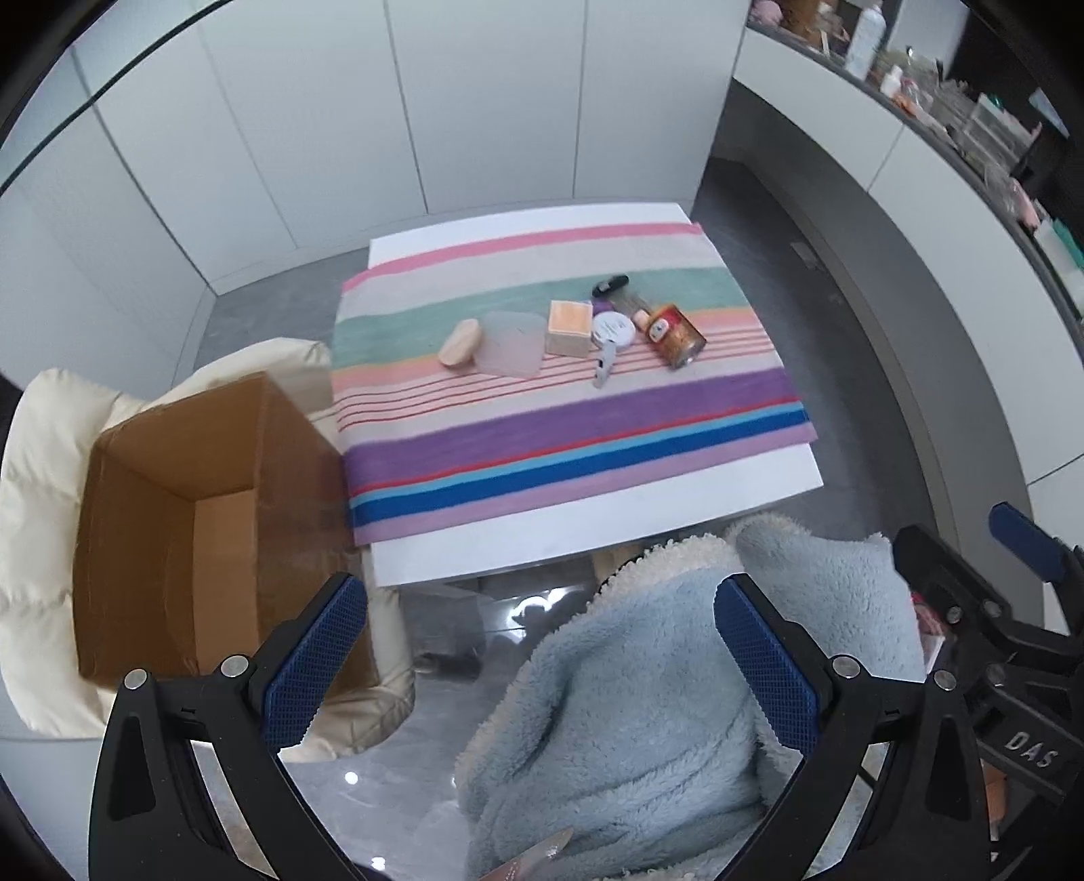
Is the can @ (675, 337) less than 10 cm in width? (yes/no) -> yes
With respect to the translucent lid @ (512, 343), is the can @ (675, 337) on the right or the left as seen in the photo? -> right
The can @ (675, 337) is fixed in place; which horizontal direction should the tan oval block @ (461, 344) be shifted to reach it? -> right
